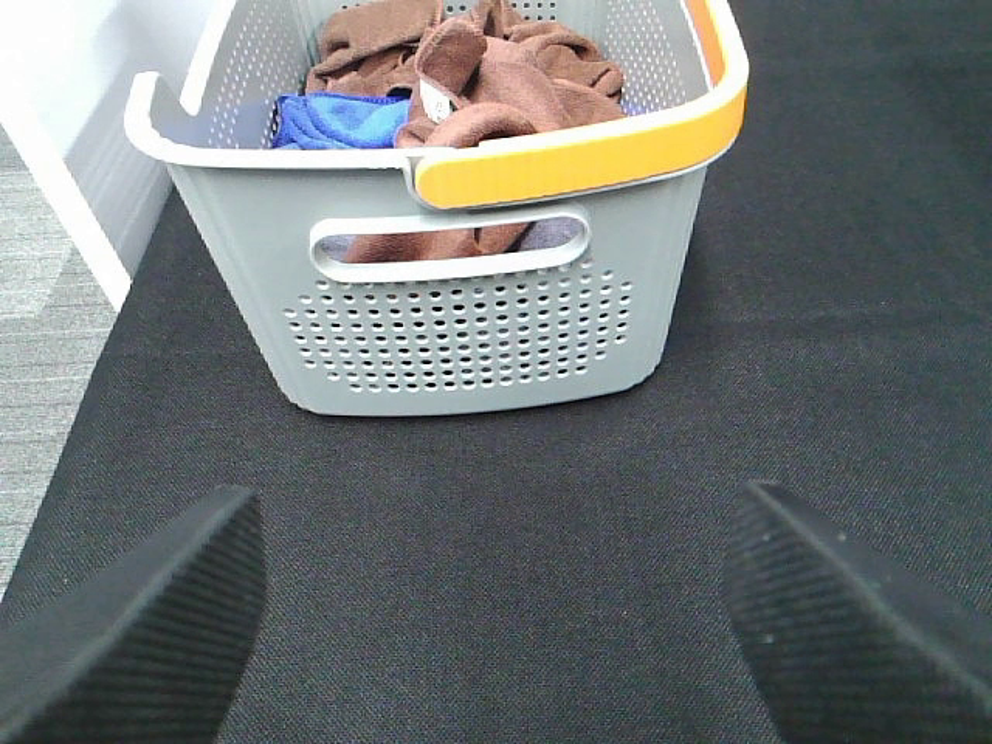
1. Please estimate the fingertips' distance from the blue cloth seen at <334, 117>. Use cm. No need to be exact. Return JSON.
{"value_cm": 44}
